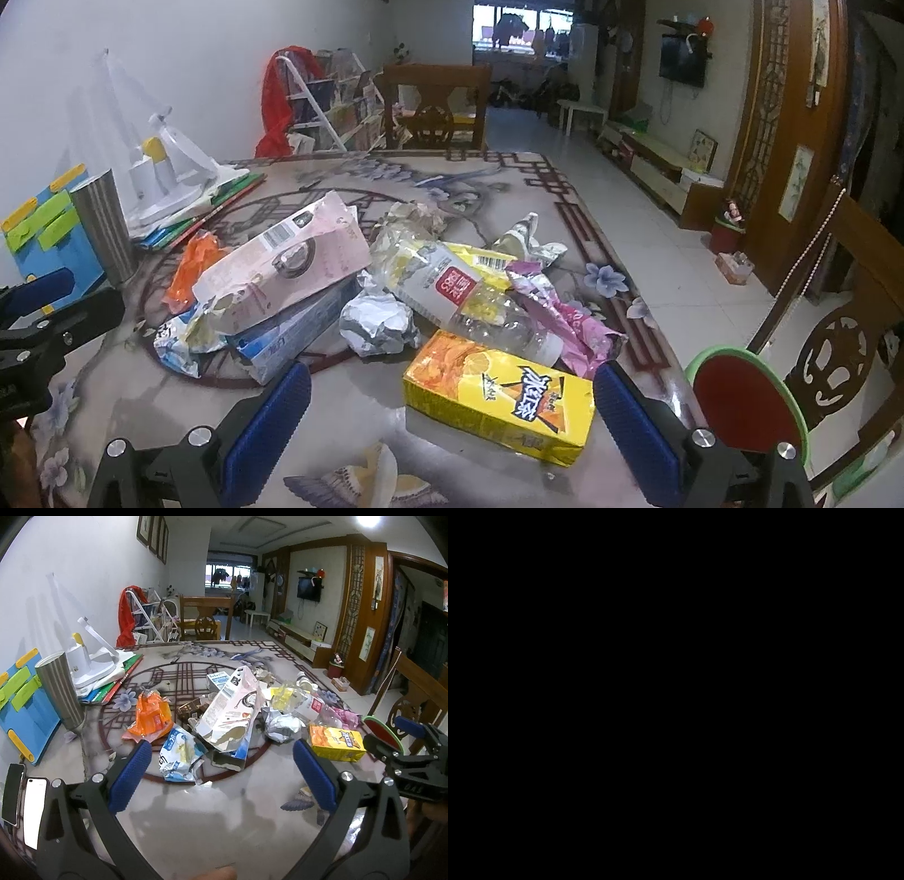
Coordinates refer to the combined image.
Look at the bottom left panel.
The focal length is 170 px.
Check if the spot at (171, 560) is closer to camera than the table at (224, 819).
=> no
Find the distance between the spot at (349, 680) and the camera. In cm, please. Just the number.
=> 208.1
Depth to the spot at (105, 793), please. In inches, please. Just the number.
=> 2.2
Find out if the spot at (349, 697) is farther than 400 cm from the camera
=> no
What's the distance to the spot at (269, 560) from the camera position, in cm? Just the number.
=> 382.2
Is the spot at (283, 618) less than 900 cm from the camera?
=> yes
